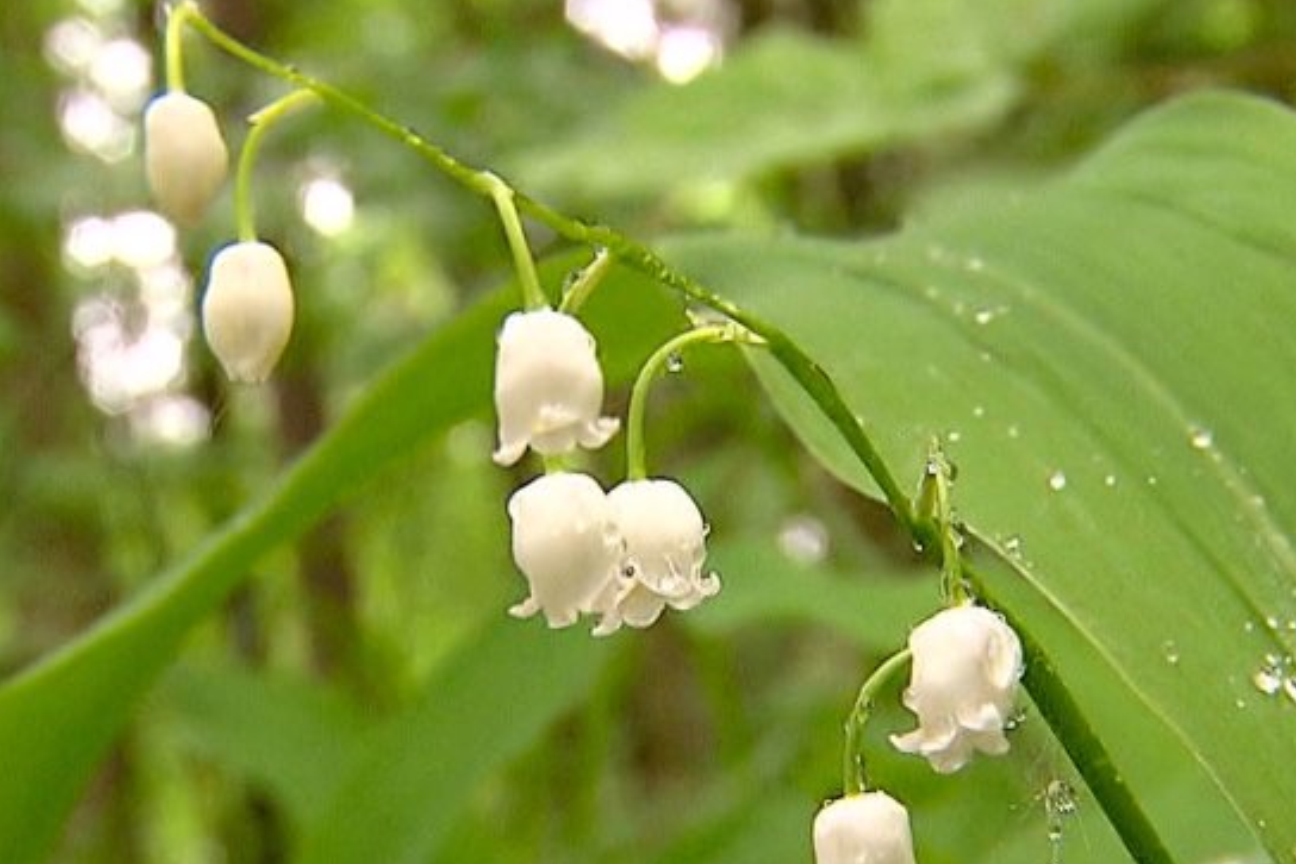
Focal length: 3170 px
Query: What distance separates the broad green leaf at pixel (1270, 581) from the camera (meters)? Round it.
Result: 0.19
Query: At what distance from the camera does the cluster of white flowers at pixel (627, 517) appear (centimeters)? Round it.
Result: 19
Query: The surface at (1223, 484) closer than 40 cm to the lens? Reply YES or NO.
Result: YES
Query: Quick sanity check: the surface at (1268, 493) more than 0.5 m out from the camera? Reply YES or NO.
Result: NO
